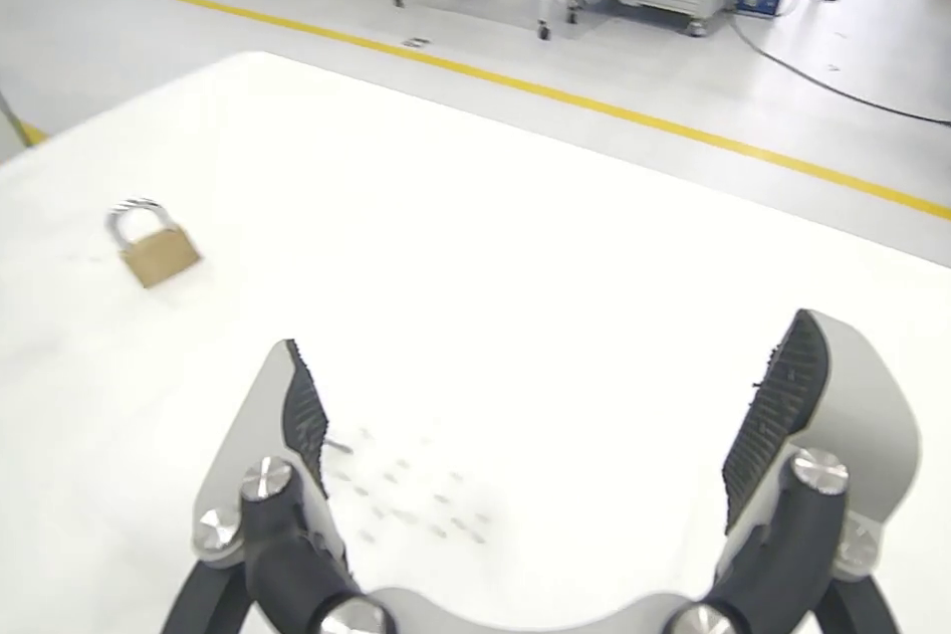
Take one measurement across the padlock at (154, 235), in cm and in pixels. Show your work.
Real size: about 4.4 cm
Edges: (120, 259), (174, 222)
Apparent size = sqrt((174 - 120)^2 + (259 - 222)^2) = 65 px
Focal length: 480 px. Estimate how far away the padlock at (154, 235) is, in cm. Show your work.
Depth = focal length * real size / apparent size = 480 * 4.4 / 65 = 32.5 cm
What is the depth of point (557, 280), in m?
0.353
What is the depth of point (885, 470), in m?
0.078
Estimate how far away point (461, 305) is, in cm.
33.5
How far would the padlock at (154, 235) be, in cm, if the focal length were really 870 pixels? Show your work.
Depth = focal length * real size / apparent size = 870 * 4.4 / 65 = 58.9 cm
